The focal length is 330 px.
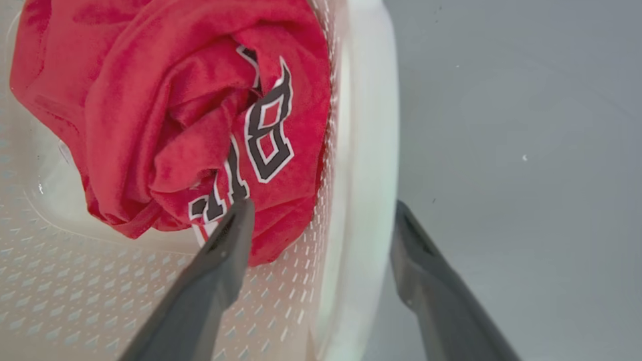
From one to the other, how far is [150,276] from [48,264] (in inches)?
3.03

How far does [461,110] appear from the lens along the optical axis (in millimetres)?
239

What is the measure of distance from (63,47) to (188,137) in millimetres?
83

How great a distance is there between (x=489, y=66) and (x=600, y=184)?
0.120m

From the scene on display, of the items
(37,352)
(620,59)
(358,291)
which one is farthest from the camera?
(620,59)

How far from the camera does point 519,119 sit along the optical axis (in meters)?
0.237

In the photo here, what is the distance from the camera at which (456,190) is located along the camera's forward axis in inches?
9.89

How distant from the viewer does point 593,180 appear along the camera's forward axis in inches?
9.52

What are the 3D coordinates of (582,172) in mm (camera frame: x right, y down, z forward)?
(188, -6, 241)

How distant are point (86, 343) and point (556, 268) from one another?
0.326m

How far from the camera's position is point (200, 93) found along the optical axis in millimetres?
162

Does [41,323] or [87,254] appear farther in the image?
[87,254]

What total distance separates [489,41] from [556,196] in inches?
4.84

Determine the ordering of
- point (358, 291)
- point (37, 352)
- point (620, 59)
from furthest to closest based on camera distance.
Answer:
1. point (620, 59)
2. point (37, 352)
3. point (358, 291)

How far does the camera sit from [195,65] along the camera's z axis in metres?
0.158

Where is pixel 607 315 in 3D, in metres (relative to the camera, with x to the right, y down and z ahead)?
(0.231, 0.109, 0.263)

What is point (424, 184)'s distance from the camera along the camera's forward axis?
252mm

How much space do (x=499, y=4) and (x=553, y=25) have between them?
0.126 feet

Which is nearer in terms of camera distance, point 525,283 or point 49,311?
point 49,311

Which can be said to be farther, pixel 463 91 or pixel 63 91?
pixel 463 91

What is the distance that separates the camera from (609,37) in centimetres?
22.0

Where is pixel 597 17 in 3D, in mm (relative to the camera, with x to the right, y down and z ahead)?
(181, -107, 218)

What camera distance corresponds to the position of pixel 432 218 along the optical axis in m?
0.256
